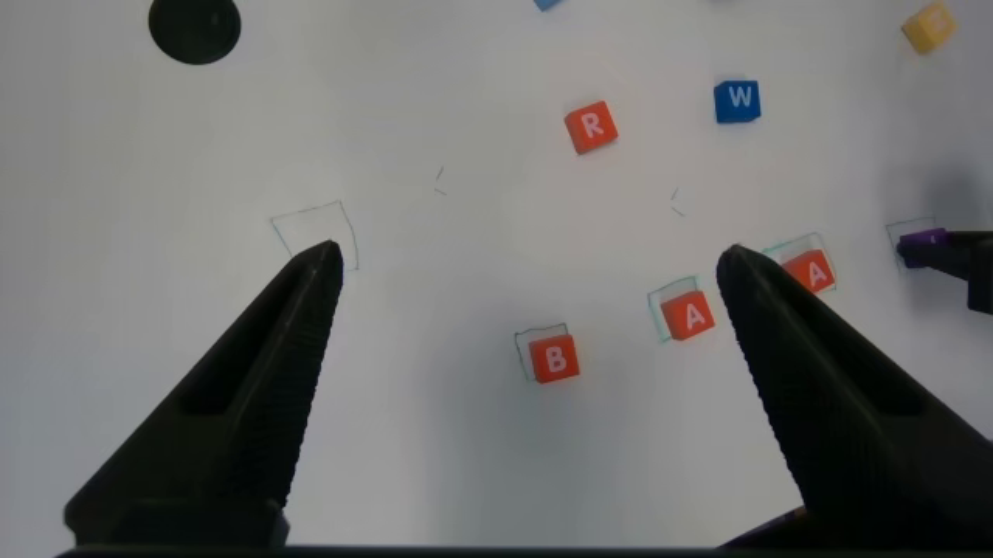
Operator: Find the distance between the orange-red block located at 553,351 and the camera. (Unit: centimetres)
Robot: Looks like 35.9 centimetres.
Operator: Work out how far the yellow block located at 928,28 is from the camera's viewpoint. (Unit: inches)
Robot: The camera is 16.8 inches from the yellow block located at 928,28.
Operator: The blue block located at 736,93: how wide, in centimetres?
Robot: Best guess: 3.4 centimetres.
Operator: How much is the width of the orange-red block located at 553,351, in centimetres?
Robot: 3.3 centimetres wide.
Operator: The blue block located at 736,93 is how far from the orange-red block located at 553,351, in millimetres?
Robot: That's roughly 249 millimetres.
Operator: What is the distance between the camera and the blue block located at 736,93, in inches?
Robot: The depth is 15.4 inches.
